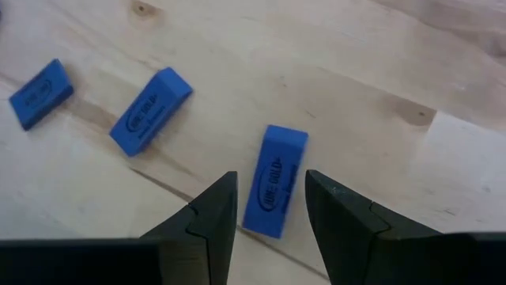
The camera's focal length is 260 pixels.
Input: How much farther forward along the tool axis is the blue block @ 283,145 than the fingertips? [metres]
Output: Something like 0.012 metres.
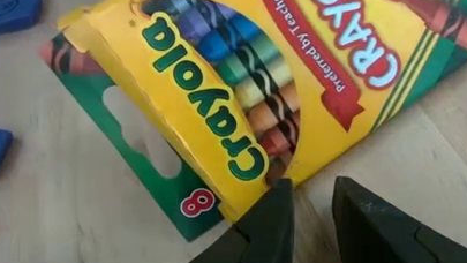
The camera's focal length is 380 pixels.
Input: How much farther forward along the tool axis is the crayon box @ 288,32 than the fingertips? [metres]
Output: Something like 0.012 metres.
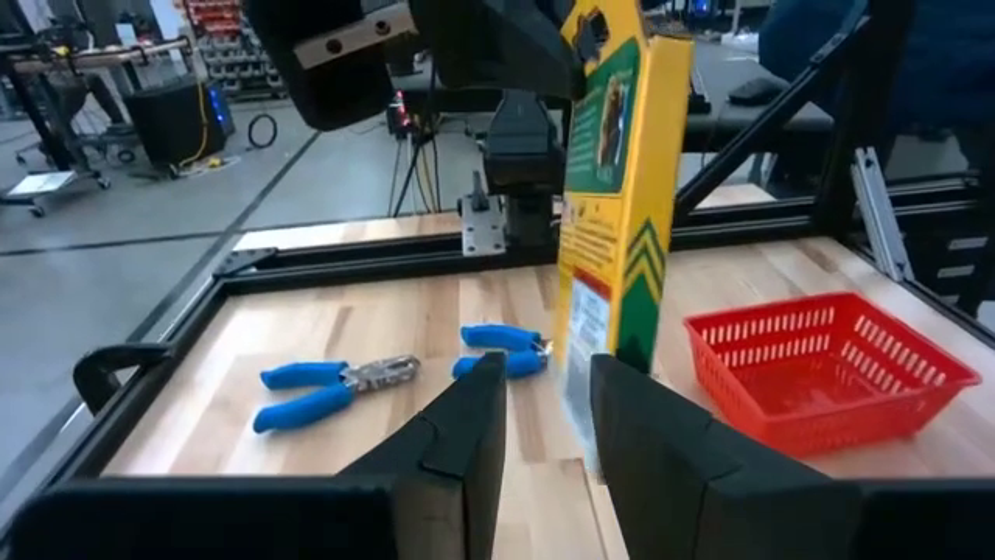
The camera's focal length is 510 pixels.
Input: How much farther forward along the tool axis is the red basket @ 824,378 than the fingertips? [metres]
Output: Something like 0.261 metres.
